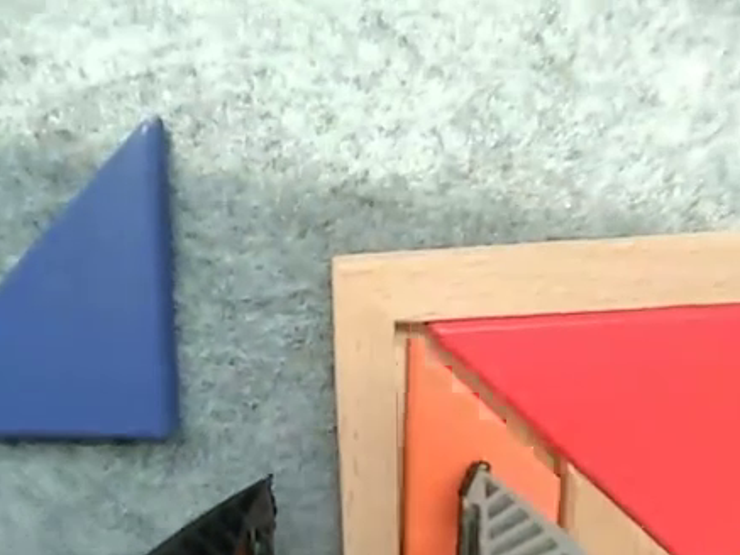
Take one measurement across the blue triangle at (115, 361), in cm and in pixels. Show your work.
Physical size: about 3.3 cm
Edge pixels: (12, 270), (178, 417)
Size in the image = sqrt((178 - 12)^2 + (417 - 270)^2) = 222 px
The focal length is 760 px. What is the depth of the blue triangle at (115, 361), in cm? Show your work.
Distance from the camera = focal length * physical size / size in the image = 760 * 3.3 / 222 = 11.3 cm
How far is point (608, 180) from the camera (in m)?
0.12
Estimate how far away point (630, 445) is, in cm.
12.4
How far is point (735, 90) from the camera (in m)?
0.12
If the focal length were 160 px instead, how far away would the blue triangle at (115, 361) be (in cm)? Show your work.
Distance from the camera = focal length * physical size / size in the image = 160 * 3.3 / 222 = 2.4 cm
